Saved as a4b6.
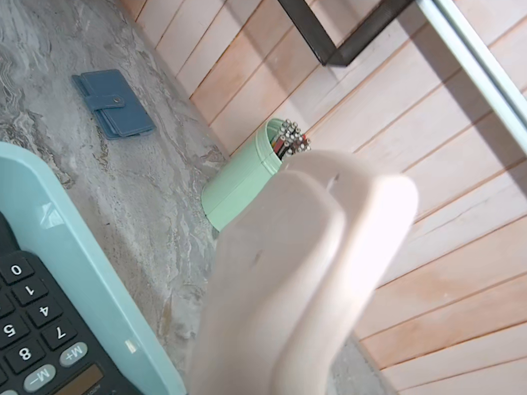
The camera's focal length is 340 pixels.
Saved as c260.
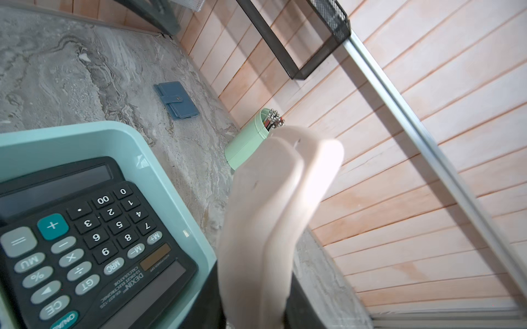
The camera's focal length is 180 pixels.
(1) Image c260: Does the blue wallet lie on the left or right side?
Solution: Left
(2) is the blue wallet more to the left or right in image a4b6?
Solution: Left
